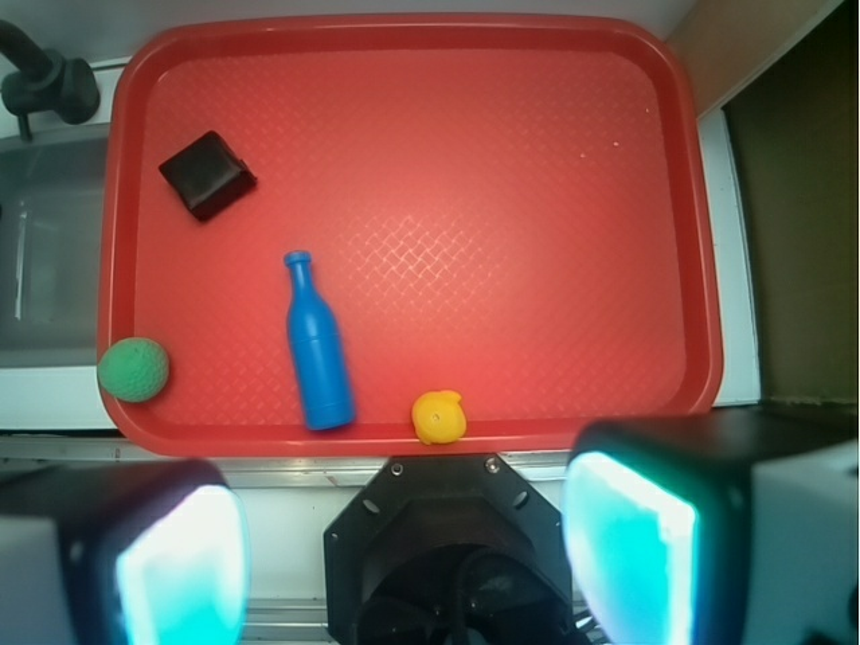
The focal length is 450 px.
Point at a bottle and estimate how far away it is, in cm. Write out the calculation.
Pixel: (316, 341)
Endpoints: (297, 251), (333, 429)
Apparent span = sqrt((333 - 297)^2 + (429 - 251)^2) = 182 px
Real span ≈ 11.5 cm
Depth = focal length * real span / apparent span = 450 * 11.5 / 182 = 28.4 cm
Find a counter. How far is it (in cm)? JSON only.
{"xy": [285, 520], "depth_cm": 29.0}
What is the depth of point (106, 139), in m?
0.313
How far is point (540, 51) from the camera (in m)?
0.314
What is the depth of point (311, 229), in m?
0.301
